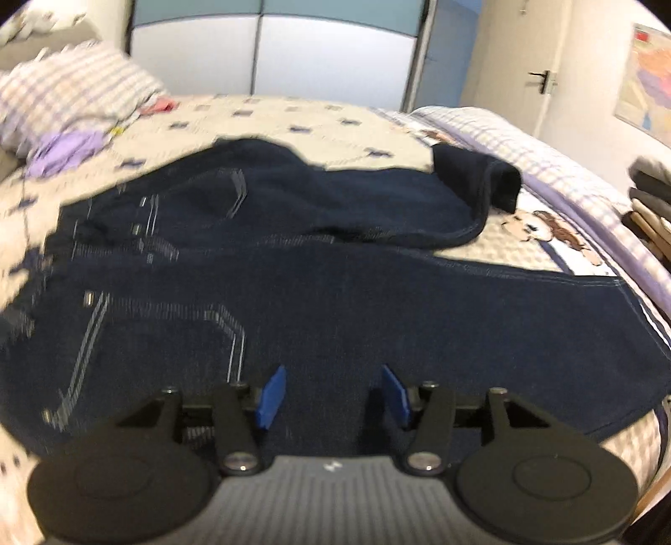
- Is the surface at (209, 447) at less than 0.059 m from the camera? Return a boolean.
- False
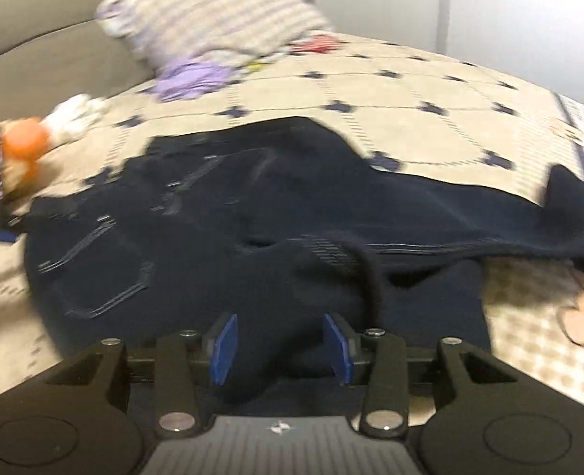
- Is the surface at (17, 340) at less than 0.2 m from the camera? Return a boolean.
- False
